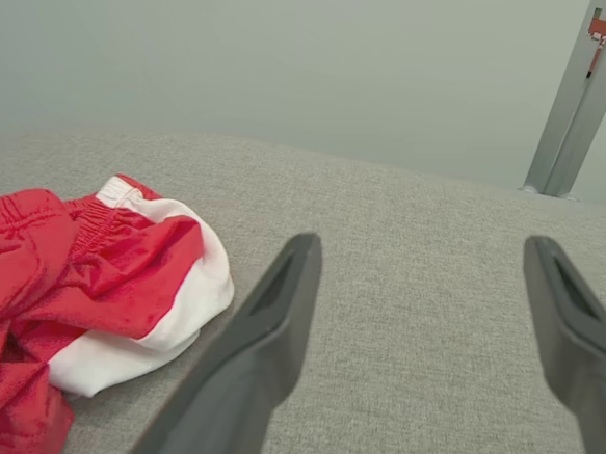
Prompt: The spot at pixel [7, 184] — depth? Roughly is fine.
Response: 14 inches

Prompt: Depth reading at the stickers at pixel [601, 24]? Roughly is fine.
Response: 23 inches

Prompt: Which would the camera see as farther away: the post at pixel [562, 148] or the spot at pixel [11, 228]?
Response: the post at pixel [562, 148]

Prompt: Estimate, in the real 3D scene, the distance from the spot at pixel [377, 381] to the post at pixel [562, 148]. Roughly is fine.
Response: 23 inches

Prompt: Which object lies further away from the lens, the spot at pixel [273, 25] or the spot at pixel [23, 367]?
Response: the spot at pixel [273, 25]

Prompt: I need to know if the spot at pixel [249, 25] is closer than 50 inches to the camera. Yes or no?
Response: yes

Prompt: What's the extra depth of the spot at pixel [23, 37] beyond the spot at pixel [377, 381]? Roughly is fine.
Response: 21 inches

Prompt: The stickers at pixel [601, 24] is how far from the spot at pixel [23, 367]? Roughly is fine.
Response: 27 inches

